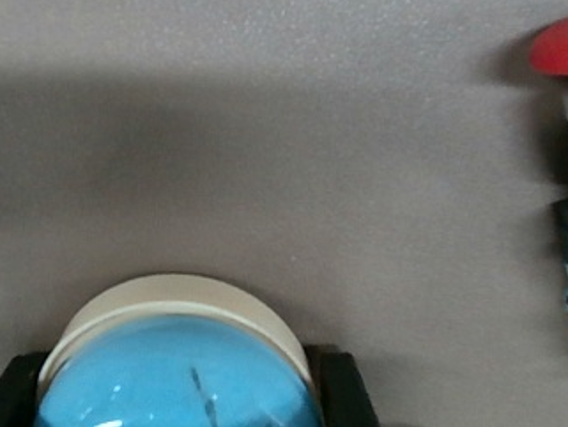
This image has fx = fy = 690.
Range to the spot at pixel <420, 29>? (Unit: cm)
14.4
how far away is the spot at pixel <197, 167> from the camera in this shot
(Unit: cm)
14.6
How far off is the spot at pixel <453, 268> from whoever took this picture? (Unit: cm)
15.9
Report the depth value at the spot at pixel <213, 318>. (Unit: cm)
13.9
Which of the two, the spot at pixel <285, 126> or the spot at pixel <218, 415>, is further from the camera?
spot at pixel <285, 126>
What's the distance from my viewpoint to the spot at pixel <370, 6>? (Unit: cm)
14.1
